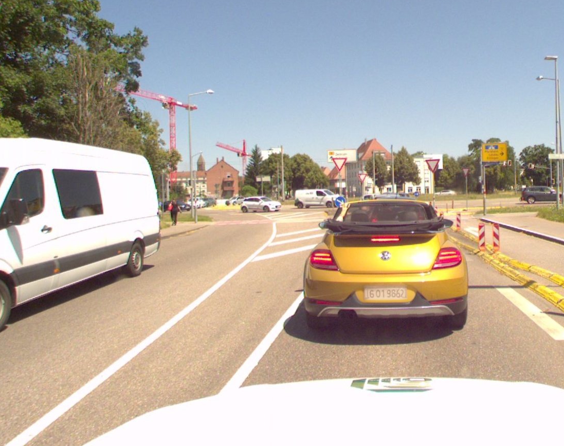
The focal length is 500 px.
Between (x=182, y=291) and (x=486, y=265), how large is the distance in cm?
580

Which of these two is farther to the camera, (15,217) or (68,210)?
(68,210)

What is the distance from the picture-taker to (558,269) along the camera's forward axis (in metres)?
8.74

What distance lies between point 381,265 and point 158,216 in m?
8.46

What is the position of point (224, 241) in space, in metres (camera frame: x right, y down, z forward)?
(-1.86, 0.63, 19.18)

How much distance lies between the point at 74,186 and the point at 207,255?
5.89 m

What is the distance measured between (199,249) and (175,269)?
15.4 feet

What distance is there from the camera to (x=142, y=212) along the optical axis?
11.5 m

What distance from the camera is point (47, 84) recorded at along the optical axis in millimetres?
22790

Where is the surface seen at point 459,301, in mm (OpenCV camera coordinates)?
(1831, 800, 4911)

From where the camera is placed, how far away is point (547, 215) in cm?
2126

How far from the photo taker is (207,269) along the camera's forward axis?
11507 mm

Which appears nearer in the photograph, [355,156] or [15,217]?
[15,217]

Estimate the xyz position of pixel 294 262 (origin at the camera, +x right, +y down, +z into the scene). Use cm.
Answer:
(38, 86, 1153)

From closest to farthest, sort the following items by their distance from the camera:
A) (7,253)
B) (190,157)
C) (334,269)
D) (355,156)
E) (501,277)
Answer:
(334,269)
(7,253)
(501,277)
(355,156)
(190,157)

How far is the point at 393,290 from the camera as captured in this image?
4.82 meters

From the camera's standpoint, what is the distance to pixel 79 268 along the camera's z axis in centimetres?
887

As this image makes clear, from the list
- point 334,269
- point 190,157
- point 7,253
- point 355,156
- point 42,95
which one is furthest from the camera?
point 190,157

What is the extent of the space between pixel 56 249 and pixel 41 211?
82cm

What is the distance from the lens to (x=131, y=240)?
10893 mm

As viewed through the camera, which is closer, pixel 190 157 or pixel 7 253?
pixel 7 253

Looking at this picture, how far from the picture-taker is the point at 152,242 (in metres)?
12.2

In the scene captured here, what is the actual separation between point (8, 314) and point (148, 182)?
5301mm
